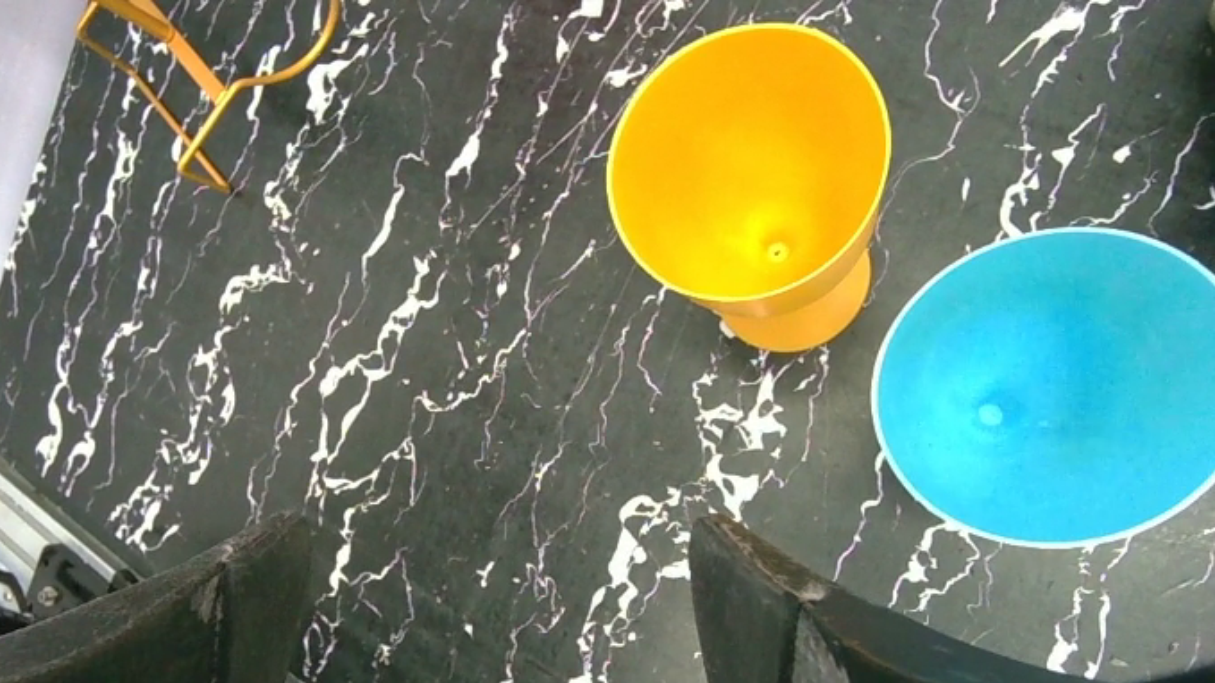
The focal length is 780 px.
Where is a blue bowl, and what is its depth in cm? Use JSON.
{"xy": [1069, 376], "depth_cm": 26.7}
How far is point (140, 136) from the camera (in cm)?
57.4
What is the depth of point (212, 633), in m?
0.104
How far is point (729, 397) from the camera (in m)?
0.393
